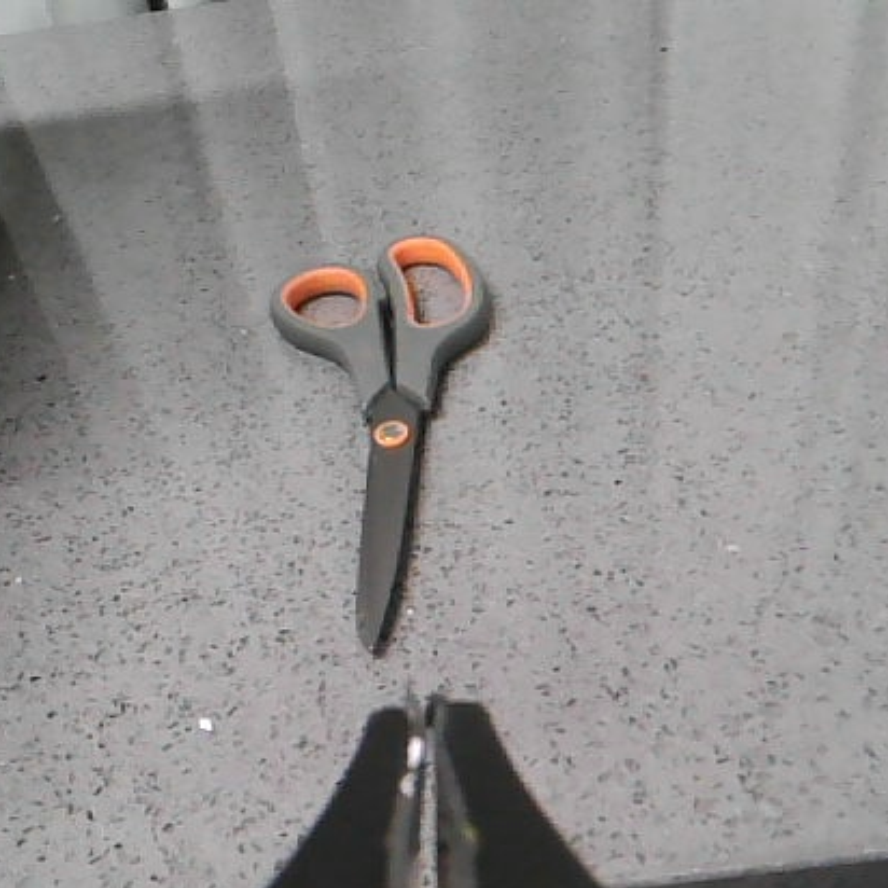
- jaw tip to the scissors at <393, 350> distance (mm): 261
